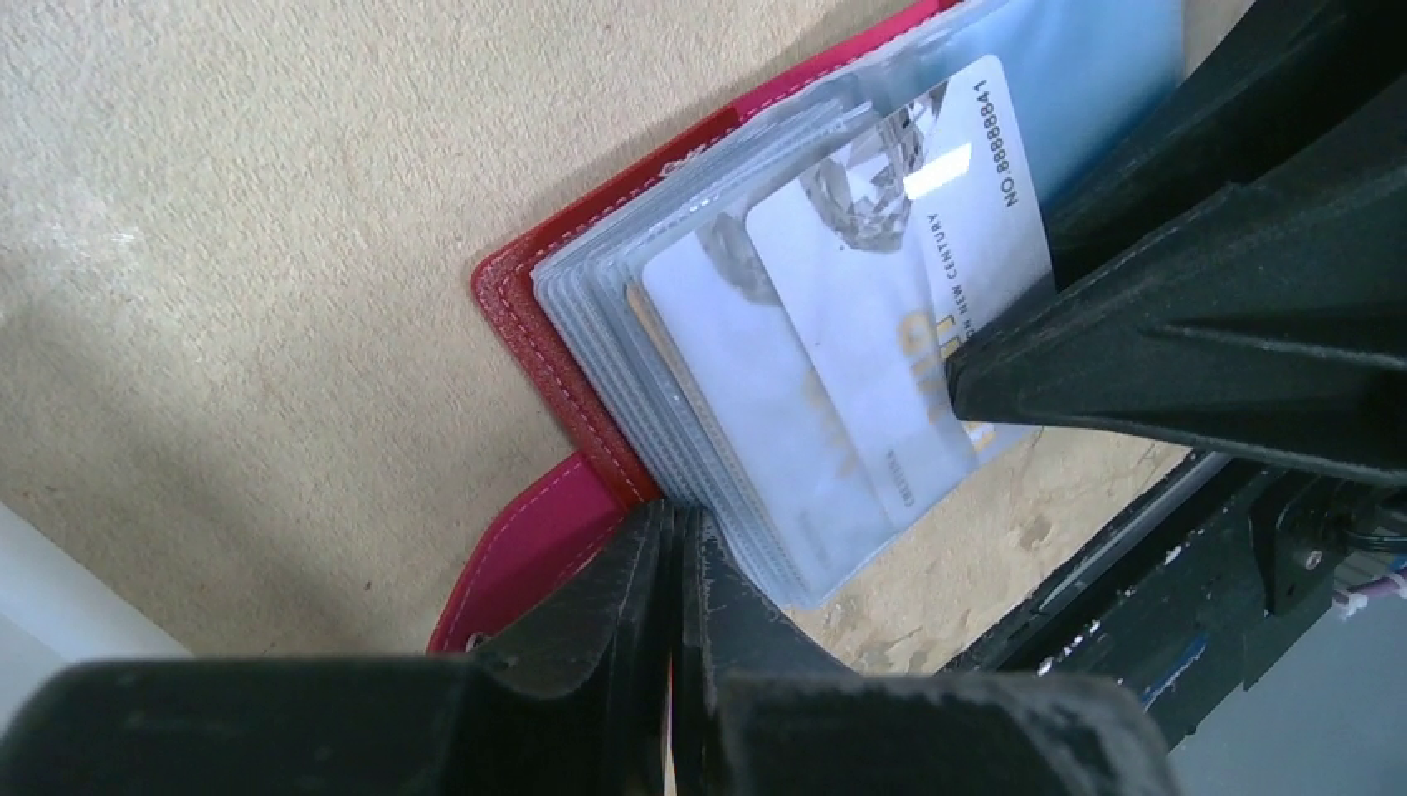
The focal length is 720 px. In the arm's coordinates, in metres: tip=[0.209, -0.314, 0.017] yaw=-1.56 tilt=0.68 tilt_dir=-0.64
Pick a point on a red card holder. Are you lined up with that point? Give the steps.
Red card holder: at (550, 531)
Where the gripper would land if it went straight down: (661, 501)
Gap right in the image ≈ -0.025 m
Gap up in the image ≈ -0.001 m
Image right, in the arm's axes = (cos(yaw), sin(yaw)) = (cos(-1.56), sin(-1.56)) = (0.011, -1.000)
Image up, in the arm's axes = (-sin(yaw), cos(yaw)) = (1.000, 0.011)
Move = gap right · image right + gap up · image up = -0.025 · (0.011, -1.000) + (-0.001) · (1.000, 0.011) = (-0.001, 0.025) m
Target = tip + move = (0.209, -0.314) + (-0.001, 0.025) = (0.208, -0.289) m
Length of the move = √((-0.001)² + 0.025²) = 0.025 m
Lined up (within 0.02 m)? 0.025 ≥ 0.02, so no
